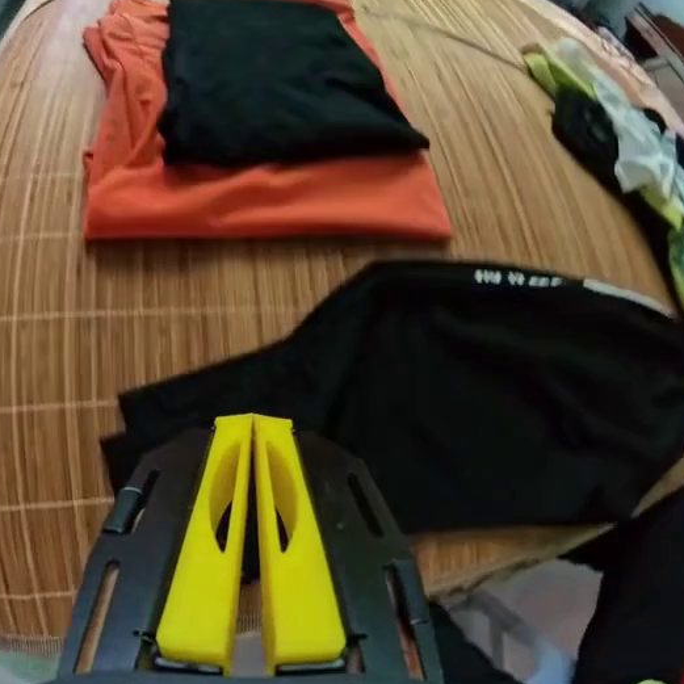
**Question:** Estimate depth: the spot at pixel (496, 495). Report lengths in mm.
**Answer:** 321 millimeters

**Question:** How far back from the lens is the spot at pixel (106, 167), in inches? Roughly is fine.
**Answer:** 10 inches

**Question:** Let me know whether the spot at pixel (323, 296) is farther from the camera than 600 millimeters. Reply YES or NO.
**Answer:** NO

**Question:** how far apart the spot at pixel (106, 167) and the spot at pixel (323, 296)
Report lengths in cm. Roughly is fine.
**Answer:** 21 centimeters

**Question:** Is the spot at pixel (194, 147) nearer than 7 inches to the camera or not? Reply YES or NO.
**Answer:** NO

